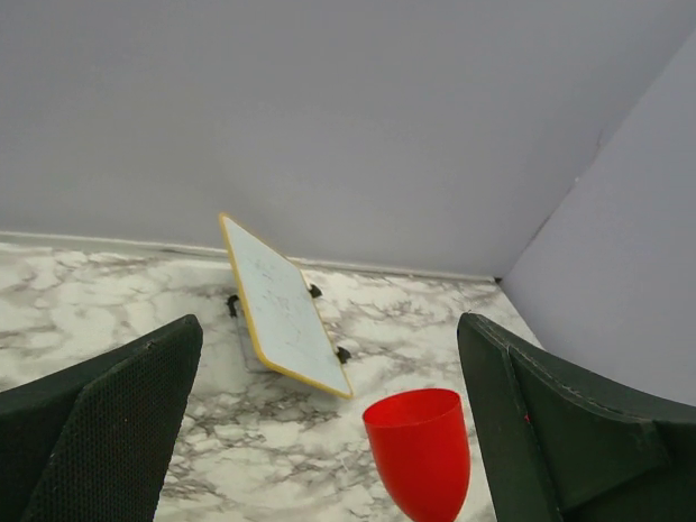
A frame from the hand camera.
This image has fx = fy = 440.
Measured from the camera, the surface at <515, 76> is 772 mm away.
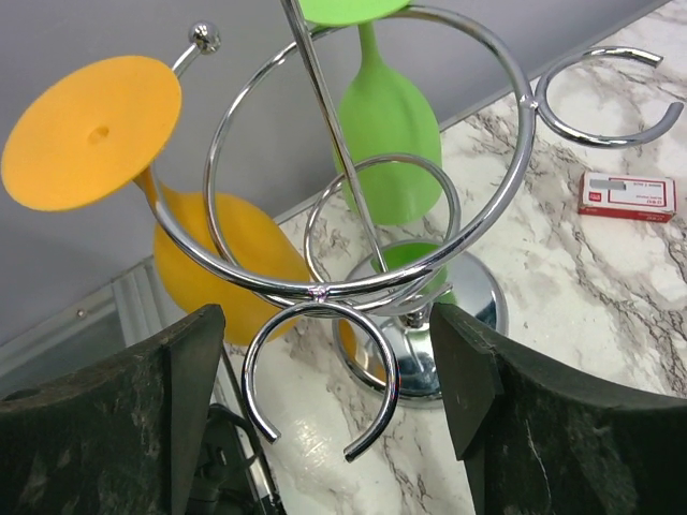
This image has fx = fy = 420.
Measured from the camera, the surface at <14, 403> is 66 mm away.
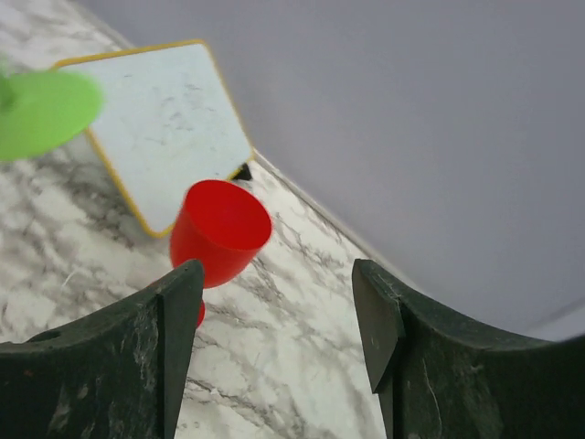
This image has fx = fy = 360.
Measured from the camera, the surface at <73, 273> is 377 mm away.
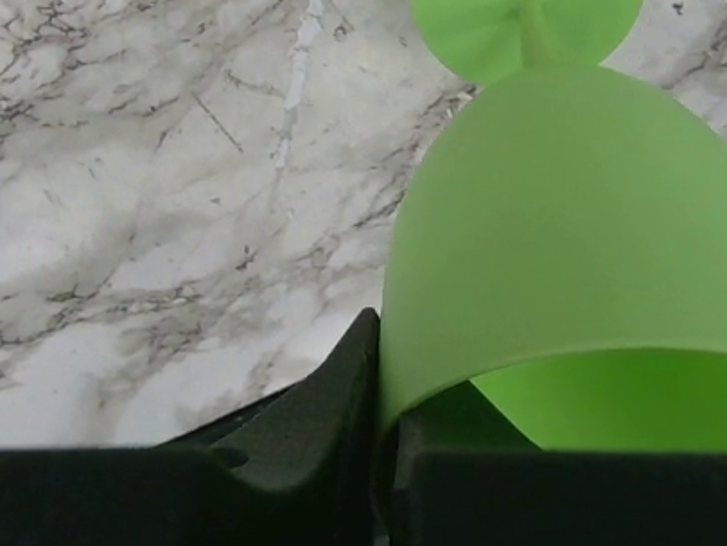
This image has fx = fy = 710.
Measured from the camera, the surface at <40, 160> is 309 mm away.
